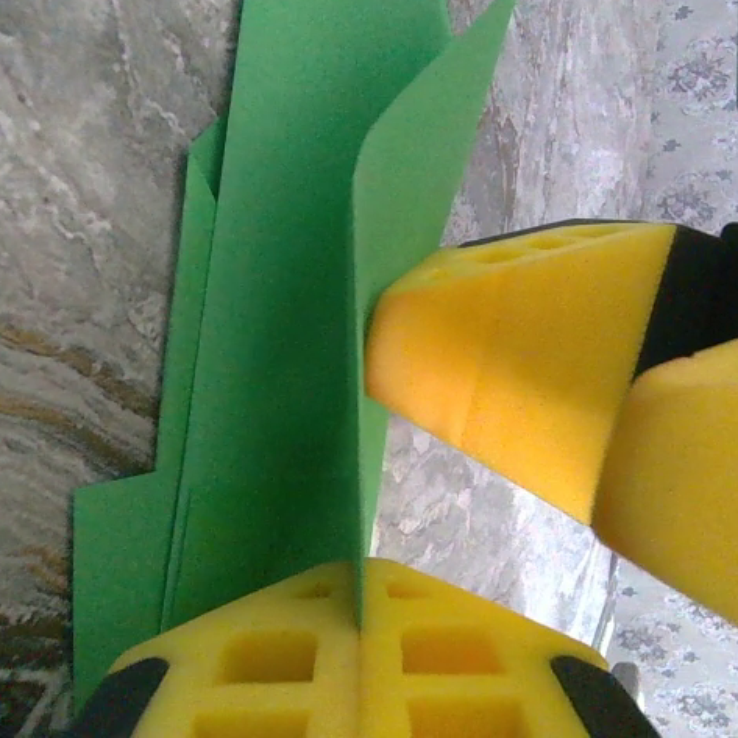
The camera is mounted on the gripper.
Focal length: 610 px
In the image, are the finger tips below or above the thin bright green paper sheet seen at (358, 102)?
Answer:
below
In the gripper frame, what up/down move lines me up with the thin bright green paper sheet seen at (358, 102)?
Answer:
up 3 inches
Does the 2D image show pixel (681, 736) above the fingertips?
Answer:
no
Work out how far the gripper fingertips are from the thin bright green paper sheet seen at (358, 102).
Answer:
about 3 inches
